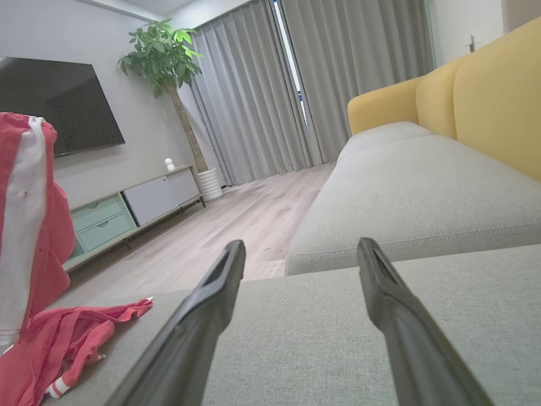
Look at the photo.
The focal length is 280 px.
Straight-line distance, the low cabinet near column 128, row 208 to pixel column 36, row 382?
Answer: About 2.211 m apart.
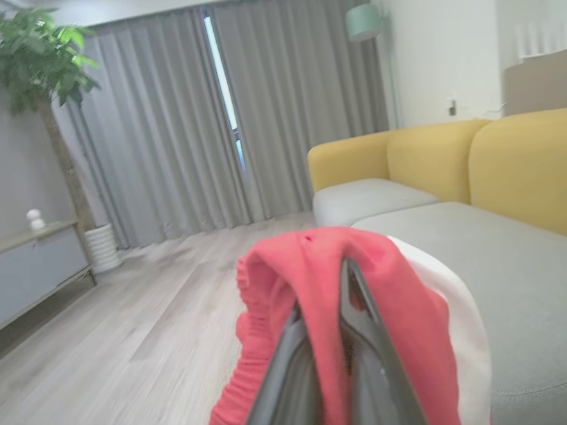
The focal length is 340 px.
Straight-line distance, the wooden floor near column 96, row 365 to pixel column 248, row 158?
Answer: About 2.354 m apart.
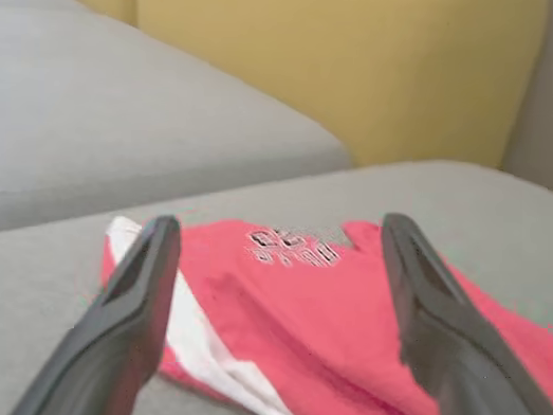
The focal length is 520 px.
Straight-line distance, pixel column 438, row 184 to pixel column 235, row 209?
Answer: About 0.258 m apart.
